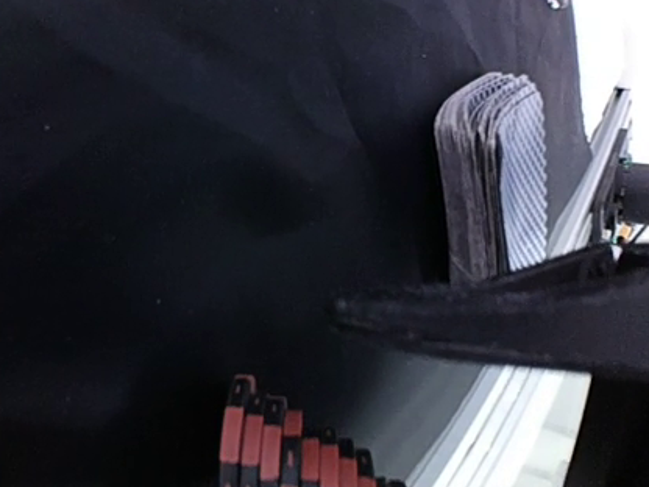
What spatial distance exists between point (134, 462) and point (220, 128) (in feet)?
0.216

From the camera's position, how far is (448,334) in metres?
0.075

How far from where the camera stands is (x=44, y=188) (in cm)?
7.2

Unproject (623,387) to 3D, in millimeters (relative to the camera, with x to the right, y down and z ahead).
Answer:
(71, 34, 109)

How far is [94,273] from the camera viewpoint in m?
0.081

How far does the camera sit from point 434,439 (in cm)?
20.1

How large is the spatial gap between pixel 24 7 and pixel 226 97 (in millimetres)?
43

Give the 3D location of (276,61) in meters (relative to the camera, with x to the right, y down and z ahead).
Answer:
(-0.010, -0.038, 0.106)

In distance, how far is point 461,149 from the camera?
5.81 inches

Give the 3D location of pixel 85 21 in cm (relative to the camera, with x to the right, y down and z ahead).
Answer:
(-3.7, -3.5, 7.2)

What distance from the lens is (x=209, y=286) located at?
0.101 meters

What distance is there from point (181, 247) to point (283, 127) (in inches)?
1.36

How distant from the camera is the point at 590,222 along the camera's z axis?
0.405m

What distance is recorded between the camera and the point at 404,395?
0.173 metres

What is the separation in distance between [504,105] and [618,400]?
100 millimetres

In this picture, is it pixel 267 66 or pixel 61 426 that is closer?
pixel 61 426

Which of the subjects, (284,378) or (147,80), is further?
(284,378)

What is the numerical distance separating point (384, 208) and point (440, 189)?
0.036 m

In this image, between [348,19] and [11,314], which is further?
[348,19]

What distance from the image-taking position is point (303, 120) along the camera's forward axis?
11.6 cm

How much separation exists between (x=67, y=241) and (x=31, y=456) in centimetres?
3.7

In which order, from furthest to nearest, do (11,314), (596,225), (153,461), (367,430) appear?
(596,225) > (367,430) > (153,461) > (11,314)

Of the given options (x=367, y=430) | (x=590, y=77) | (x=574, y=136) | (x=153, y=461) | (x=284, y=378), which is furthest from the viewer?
(x=590, y=77)
